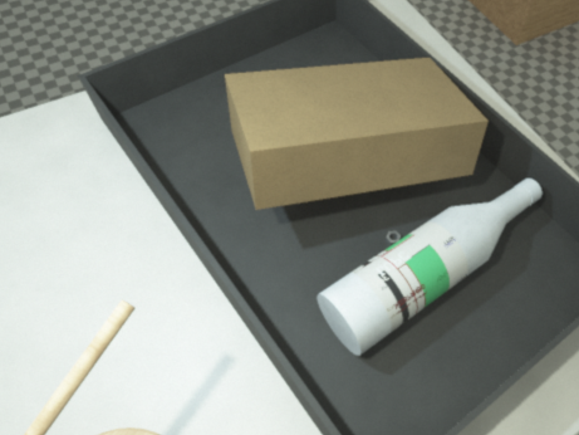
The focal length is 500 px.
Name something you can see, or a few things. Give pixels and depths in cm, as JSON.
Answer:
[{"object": "bottle", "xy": [418, 268], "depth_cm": 49.8}, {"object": "box", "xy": [351, 128], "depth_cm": 51.2}]

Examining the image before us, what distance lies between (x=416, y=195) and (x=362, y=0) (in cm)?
31.4

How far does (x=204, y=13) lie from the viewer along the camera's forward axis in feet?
7.338

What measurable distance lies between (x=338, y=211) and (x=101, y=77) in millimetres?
346

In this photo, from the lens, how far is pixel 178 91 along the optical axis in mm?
762

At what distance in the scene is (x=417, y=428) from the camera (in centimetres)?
48.2

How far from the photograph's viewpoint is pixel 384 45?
29.58 inches

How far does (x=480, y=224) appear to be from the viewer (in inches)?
20.56

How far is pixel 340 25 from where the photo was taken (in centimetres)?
83.0

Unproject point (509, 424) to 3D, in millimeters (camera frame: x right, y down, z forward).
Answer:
(227, 215, 477)

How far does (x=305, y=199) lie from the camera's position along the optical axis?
0.540m

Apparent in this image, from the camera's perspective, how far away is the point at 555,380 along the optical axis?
1.631 feet

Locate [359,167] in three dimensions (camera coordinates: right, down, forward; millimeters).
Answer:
(76, -52, 528)

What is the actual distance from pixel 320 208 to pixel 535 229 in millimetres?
277
